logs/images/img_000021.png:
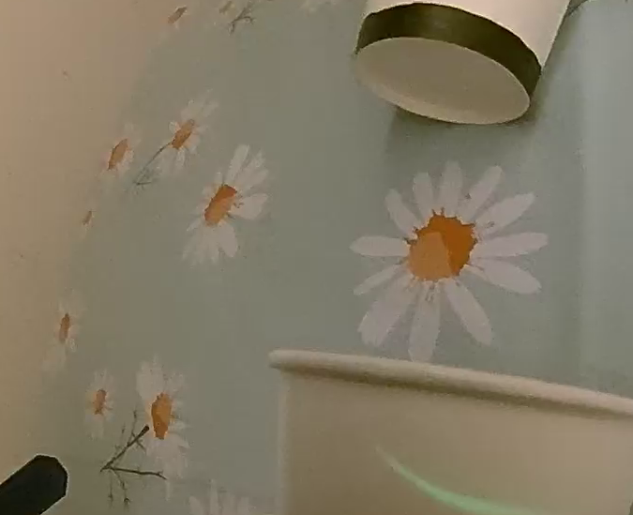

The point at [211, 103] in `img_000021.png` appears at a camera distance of 33.2 cm.
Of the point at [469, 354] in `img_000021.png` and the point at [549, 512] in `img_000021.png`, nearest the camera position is the point at [549, 512] in `img_000021.png`.
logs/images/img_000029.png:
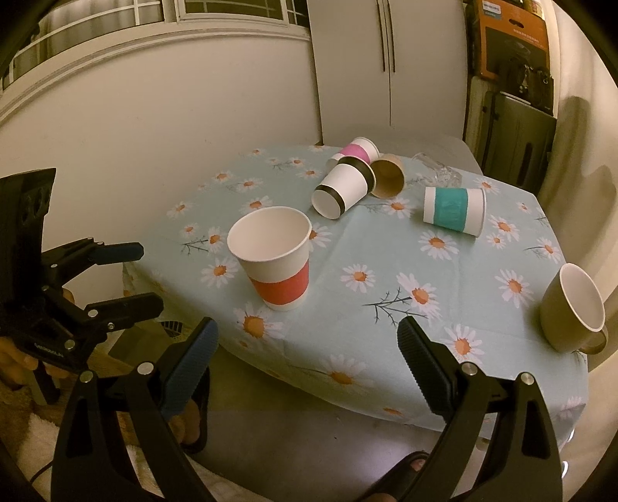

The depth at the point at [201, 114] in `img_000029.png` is 70.5 cm.
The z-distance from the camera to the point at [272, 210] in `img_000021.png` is 23.9 cm.
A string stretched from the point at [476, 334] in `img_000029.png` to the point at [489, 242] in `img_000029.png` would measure 16.7 cm.
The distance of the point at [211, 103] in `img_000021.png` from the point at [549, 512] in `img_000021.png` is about 30.8 cm.
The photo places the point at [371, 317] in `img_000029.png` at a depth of 22.8 cm.
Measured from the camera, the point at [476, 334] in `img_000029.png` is 19.0 cm away.
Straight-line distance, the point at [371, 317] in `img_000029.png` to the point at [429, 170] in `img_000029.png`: 26.2 cm.
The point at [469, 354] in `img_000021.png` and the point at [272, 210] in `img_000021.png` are 11.8 cm apart.
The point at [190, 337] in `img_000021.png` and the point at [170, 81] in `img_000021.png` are 23.9 cm apart.
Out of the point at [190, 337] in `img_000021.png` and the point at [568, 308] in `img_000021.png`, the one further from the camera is the point at [190, 337] in `img_000021.png`.
